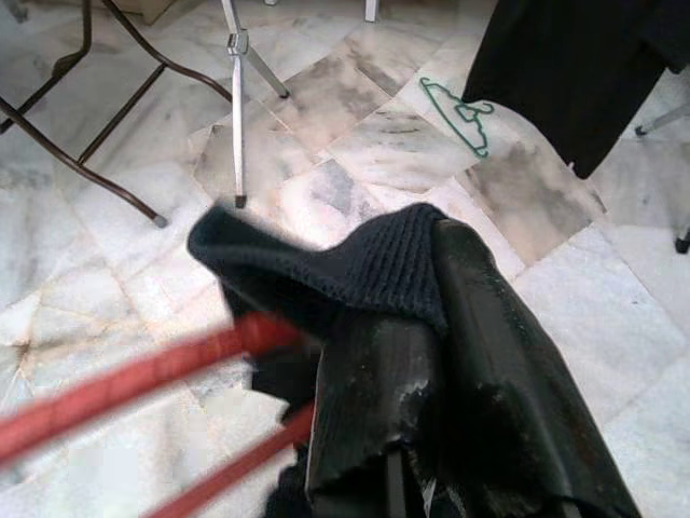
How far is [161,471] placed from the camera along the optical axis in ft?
2.468

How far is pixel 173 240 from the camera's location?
1003mm

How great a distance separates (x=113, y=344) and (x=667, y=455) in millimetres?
1054

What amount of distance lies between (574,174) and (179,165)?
1.021m

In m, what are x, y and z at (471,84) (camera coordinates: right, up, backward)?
(0.320, 0.430, -1.124)

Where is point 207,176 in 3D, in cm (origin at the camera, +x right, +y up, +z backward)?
(-35.4, 19.3, -111.2)

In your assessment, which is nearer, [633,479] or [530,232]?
[633,479]

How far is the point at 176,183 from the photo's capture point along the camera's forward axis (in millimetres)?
1096

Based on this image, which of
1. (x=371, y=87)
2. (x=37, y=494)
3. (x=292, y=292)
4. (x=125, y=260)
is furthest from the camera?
(x=371, y=87)

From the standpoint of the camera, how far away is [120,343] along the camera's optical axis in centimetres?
87.3

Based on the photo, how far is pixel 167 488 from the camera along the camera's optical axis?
739 mm

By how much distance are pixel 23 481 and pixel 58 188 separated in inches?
26.24

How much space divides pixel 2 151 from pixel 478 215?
4.061 feet

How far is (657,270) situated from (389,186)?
63.3cm

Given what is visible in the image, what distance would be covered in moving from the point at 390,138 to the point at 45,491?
105.4cm

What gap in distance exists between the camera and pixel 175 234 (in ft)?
3.321

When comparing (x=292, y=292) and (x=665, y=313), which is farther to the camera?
(x=665, y=313)

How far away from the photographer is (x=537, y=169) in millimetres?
1138

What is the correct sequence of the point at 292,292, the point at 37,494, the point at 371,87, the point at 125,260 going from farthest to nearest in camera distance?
the point at 371,87 → the point at 125,260 → the point at 37,494 → the point at 292,292

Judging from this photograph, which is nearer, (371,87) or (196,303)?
(196,303)

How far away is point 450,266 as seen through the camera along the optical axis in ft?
0.228

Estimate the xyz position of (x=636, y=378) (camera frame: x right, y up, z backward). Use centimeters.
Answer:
(56.2, -24.4, -84.9)

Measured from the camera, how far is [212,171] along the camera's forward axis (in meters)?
1.121
